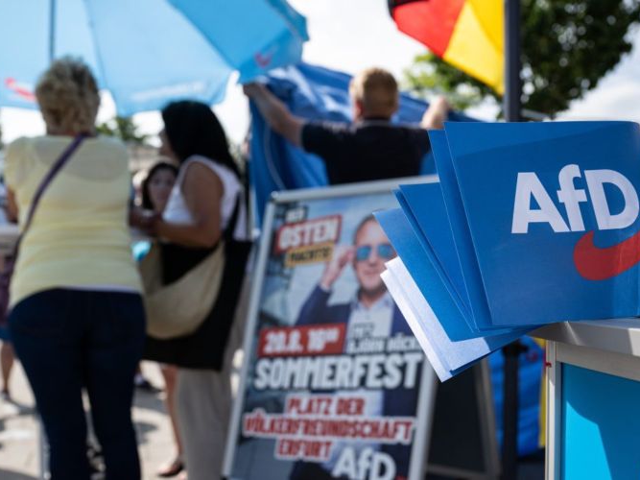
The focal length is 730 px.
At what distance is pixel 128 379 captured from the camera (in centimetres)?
240

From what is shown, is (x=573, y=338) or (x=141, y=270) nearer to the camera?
(x=573, y=338)

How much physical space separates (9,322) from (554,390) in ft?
5.95

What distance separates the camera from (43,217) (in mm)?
2358

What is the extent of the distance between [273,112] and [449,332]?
2460 millimetres

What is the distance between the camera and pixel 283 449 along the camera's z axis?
2862mm

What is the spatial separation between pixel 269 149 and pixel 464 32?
4.51 feet

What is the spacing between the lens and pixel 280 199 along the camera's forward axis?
327 centimetres

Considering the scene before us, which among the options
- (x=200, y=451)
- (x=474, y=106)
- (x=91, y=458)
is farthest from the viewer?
(x=474, y=106)

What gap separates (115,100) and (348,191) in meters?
1.48

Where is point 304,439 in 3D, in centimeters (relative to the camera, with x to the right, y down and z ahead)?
(-6, 77, 282)

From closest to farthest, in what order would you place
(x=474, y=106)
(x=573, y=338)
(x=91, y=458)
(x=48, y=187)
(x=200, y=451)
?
(x=573, y=338) < (x=48, y=187) < (x=200, y=451) < (x=91, y=458) < (x=474, y=106)

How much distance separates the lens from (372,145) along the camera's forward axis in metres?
3.17

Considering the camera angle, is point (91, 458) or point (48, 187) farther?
point (91, 458)

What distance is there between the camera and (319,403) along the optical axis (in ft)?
9.31

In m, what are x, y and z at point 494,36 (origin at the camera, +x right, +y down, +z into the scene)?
(0.76, -0.88, 3.20)

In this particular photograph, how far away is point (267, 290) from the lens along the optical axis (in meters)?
3.16

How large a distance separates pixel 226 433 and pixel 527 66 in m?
13.0

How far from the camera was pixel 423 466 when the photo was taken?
256cm

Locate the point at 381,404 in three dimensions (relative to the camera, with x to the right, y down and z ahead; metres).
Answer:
(0.23, 0.61, 2.73)

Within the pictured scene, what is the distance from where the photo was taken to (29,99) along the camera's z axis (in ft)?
13.0

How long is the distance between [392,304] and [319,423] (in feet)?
1.77
